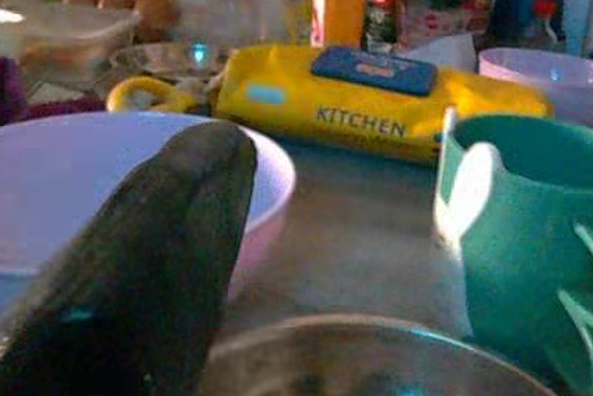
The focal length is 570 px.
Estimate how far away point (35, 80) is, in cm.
44.4
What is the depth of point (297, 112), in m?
0.39
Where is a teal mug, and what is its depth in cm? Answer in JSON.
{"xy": [529, 203], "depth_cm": 18.4}
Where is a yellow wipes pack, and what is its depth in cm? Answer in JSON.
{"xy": [270, 91], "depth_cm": 39.7}
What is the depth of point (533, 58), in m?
0.57
